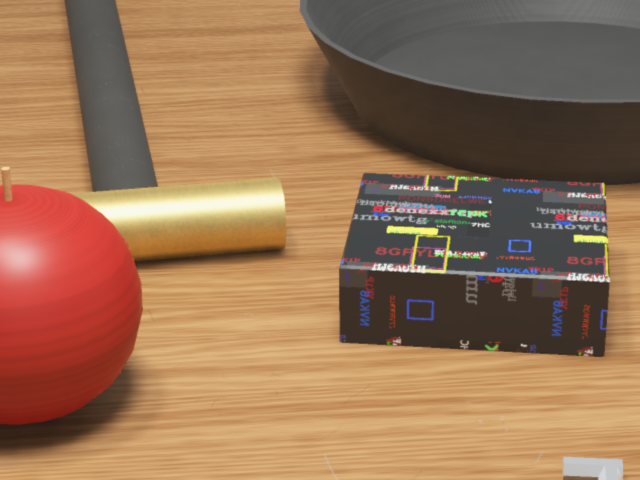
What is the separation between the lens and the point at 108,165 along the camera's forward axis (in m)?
0.67

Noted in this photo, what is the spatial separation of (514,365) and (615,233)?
110mm

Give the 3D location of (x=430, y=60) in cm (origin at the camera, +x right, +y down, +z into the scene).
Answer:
(5.2, -8.4, 83.2)

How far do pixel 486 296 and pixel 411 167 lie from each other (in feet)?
0.51

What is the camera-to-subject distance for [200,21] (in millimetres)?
896

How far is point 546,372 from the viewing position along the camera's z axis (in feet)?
1.90

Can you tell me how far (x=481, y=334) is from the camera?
1.934 ft

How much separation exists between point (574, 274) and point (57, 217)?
0.555 feet

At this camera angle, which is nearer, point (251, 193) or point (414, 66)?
point (251, 193)

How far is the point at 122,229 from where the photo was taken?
638 millimetres

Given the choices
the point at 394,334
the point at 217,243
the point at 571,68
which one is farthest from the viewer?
the point at 571,68

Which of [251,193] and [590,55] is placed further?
[590,55]

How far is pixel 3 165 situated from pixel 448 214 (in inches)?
8.30

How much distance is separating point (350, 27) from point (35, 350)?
1.134 ft

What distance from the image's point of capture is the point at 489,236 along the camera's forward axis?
0.60m

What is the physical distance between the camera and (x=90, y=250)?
0.53m

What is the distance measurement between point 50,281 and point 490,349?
0.16 metres

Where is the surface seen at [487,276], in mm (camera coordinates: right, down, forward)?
(55, 12, 580)

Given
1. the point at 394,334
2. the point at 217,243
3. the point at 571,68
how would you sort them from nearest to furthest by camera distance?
1. the point at 394,334
2. the point at 217,243
3. the point at 571,68

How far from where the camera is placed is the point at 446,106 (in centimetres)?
69.7

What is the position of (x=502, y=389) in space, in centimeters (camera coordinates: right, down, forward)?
(5.9, 4.8, 57.0)

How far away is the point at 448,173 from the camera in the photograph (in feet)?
2.38
